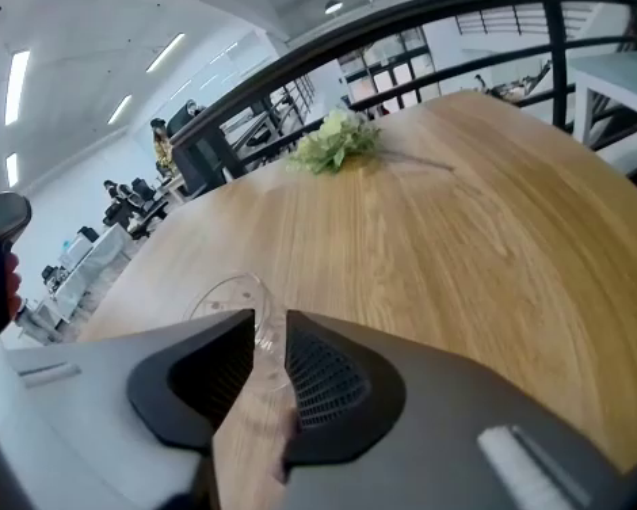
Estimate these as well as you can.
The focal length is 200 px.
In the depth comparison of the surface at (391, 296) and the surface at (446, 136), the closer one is the surface at (391, 296).
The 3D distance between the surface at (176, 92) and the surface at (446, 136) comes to six hundred thirty-seven centimetres.
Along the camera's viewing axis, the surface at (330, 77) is five hundred forty centimetres out.
